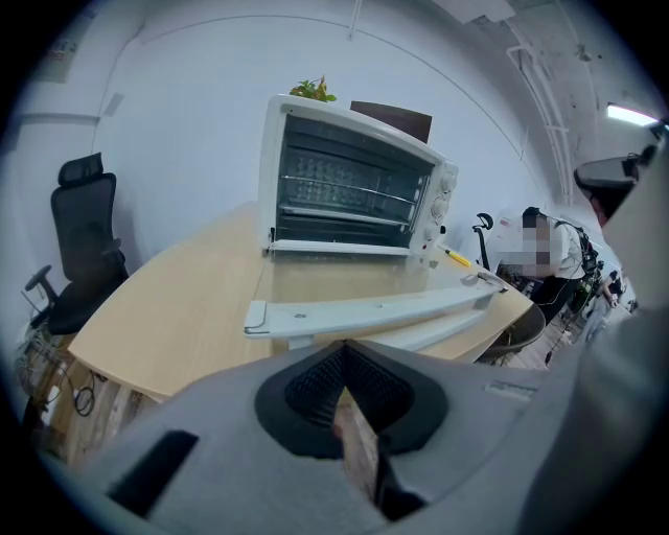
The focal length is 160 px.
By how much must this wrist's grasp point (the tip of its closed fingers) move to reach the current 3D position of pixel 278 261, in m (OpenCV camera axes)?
(-0.122, -0.059, 0.174)

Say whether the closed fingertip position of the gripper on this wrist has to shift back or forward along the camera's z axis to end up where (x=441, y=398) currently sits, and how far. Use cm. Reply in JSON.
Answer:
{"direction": "back", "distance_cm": 6.6}

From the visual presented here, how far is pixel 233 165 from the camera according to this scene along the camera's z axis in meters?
0.75

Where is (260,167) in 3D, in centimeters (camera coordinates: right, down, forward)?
(-11.8, -14.6, 20.1)

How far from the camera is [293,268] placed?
0.911ft

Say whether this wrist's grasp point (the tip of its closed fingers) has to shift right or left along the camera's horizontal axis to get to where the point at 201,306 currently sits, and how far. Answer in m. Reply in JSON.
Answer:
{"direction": "left", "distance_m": 0.175}

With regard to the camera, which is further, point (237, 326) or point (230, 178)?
point (230, 178)

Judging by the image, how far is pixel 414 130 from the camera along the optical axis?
0.28m

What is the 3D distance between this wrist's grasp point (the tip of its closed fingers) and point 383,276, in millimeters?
217

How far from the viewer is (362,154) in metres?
0.32

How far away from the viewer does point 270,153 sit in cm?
19.4

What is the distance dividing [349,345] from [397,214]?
0.40 m

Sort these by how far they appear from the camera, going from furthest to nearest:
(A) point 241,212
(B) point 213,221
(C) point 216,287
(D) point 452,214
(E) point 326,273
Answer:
(D) point 452,214 → (A) point 241,212 → (B) point 213,221 → (E) point 326,273 → (C) point 216,287

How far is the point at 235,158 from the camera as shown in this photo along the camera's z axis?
28.80 inches

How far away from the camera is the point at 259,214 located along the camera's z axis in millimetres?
236

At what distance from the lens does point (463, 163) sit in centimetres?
109.4

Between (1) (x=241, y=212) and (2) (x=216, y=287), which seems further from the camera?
(1) (x=241, y=212)

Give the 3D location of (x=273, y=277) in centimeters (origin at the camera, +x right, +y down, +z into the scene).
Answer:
(-10.5, 2.0, 23.8)

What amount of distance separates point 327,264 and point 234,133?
1024mm

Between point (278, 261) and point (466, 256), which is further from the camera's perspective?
point (466, 256)

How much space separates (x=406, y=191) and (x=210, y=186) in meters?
1.09

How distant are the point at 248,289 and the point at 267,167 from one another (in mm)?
183

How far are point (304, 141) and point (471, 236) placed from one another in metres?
2.14

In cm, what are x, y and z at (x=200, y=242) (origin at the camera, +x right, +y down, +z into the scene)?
(-31.1, -4.9, 28.3)

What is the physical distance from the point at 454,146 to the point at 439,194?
1.34 meters

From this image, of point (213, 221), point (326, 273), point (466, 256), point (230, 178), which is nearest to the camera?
point (326, 273)

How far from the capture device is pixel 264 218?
0.792ft
